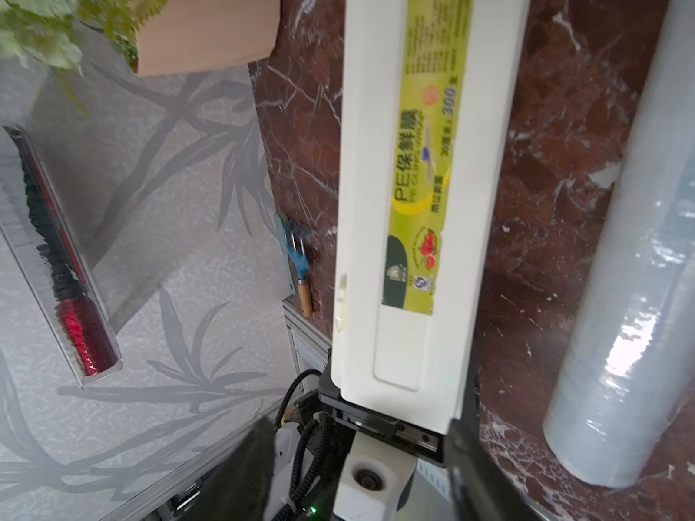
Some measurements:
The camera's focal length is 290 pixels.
(1) Between the point at (106,91) and the point at (34,199), what's closest to the camera?
Solution: the point at (34,199)
(2) Between the point at (377,238) and the point at (131,367), what's closest to the camera?
Solution: the point at (377,238)
(3) Between the point at (152,345) and the point at (372,362), what's closest to the camera?
Solution: the point at (372,362)
(4) Depth reading at the point at (609,108)?
Solution: roughly 18.1 cm
